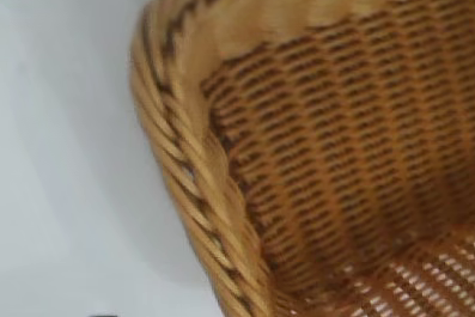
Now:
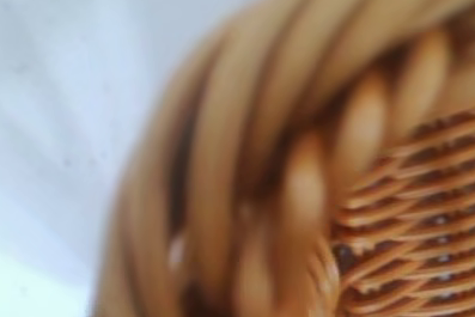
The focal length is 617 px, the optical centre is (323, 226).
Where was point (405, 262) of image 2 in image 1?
[258, 142]
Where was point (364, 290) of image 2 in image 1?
[240, 160]
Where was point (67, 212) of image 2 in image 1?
[74, 151]
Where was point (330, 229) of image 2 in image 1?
[215, 129]
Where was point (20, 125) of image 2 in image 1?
[43, 107]
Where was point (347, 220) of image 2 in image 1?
[222, 123]
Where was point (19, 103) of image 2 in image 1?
[40, 96]
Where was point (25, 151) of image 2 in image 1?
[47, 121]
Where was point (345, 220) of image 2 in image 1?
[221, 123]
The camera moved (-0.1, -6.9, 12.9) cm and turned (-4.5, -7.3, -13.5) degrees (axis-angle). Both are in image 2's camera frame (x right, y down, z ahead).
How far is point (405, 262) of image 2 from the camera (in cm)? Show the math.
Same point in image 1: (258, 142)
Lens distortion: small
With the camera's turn undone = (258, 142) rotated by (4.5, 7.3, 13.5) degrees = (363, 89)
Shift in y = 89 - 262 = -173 px
Pixels from centre = 89 - 226 = -137 px
Depth = (focal length × move down - pixels from centre × move ahead) / shift = (617 × (-6.9) - (-137) × 12.9) / (-173) = (-4257.3 - (-1767.3)) / (-173) = -2490 / (-173) = 14.4 cm
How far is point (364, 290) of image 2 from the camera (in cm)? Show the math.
Same point in image 1: (240, 160)
Lens distortion: small
With the camera's turn undone = (240, 160) rotated by (4.5, 7.3, 13.5) degrees = (341, 103)
Shift in y = 103 - 290 = -187 px
Pixels from centre = 103 - 226 = -123 px
Depth = (focal length × move down - pixels from centre × move ahead) / shift = (617 × (-6.9) - (-123) × 12.9) / (-187) = (-4257.3 - (-1586.7)) / (-187) = -2670.6 / (-187) = 14.3 cm
